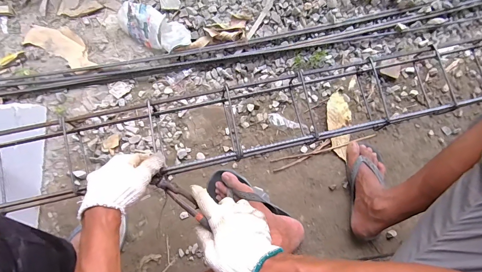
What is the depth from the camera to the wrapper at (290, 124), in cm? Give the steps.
Opposite edges: (268, 116), (308, 131)
Physical size across the view ~ 12.4 cm
Size in the image = sqrt((308 - 268)**2 + (131 - 116)**2) = 43 px
Focal length ~ 280 px
Distance from the camera = focal length * physical size / size in the image = 280 * 12.4 / 43 = 80.7 cm
